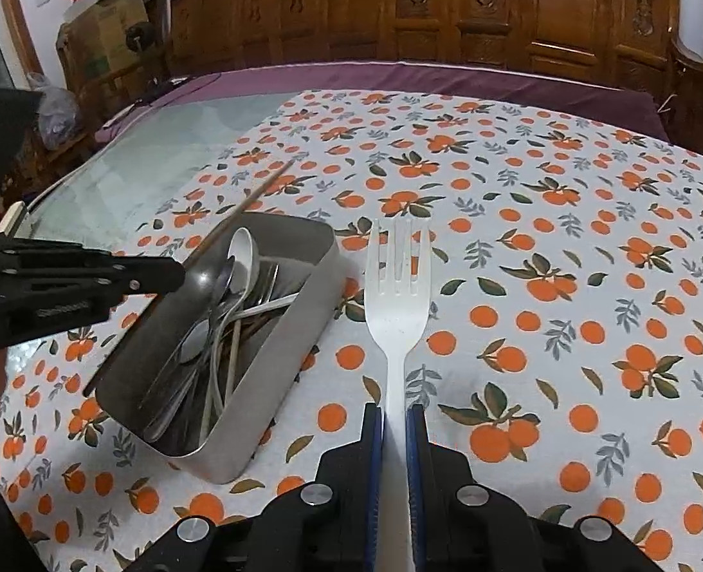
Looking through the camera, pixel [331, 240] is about 31.4 centimeters away.
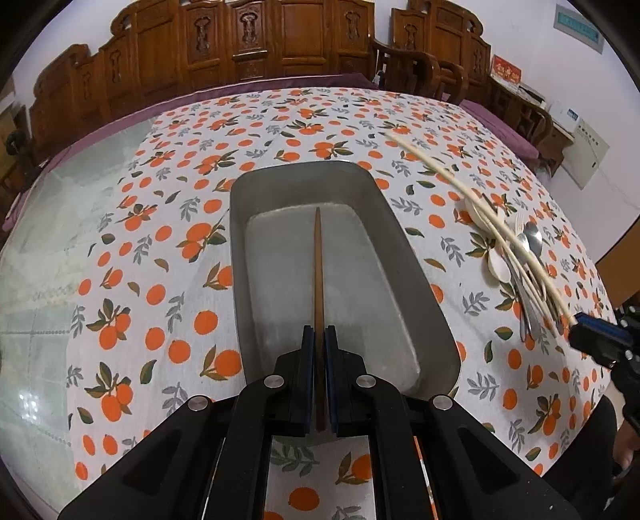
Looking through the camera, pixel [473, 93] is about 97.7 centimeters away.
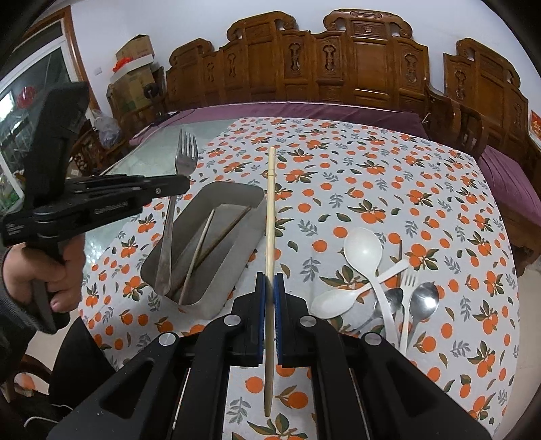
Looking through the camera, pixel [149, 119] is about 150.5 centimeters away.
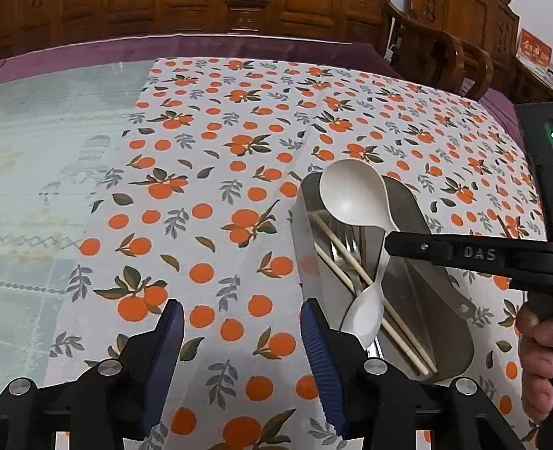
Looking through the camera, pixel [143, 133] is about 39.8 centimeters away.
